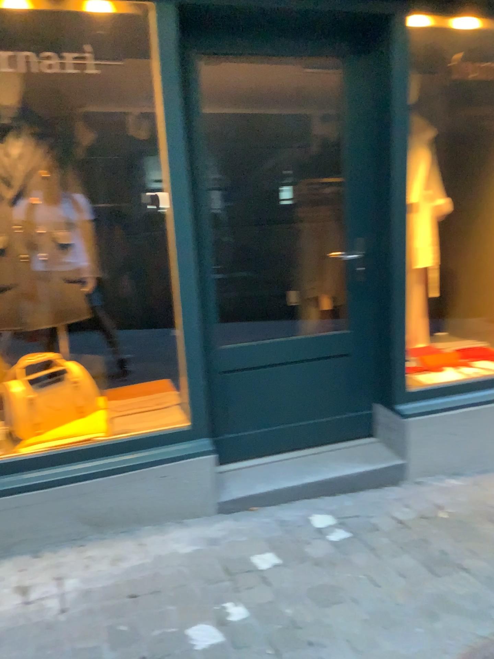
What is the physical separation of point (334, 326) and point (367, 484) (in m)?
0.76

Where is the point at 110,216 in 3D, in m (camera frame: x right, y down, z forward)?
(-0.53, -0.42, 2.13)

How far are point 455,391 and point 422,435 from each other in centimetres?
28

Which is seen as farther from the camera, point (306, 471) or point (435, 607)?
point (306, 471)

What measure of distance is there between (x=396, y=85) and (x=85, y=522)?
7.33ft

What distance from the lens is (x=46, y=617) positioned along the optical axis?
172cm

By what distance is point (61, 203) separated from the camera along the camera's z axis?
242cm

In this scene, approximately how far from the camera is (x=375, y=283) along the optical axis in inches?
104

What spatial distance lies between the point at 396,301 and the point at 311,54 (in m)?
1.17

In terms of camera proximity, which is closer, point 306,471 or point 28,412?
point 28,412

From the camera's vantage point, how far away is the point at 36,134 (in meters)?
2.12

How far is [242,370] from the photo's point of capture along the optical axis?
8.33 ft

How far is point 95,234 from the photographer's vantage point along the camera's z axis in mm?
2146

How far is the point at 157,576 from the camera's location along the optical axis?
1904 mm

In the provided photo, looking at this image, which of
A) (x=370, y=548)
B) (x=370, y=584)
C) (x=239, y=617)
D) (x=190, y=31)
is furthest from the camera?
(x=190, y=31)

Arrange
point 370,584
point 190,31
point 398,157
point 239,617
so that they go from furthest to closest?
point 398,157 → point 190,31 → point 370,584 → point 239,617

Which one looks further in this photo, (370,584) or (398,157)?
(398,157)

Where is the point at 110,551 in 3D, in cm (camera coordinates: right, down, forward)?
(-51, 87, 207)

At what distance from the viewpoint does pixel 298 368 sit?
262cm

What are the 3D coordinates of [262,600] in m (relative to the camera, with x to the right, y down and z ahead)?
(0.05, 0.90, 1.77)

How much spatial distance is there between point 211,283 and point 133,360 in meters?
0.82

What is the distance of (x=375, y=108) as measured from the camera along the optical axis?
2480mm

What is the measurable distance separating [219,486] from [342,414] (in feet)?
2.39
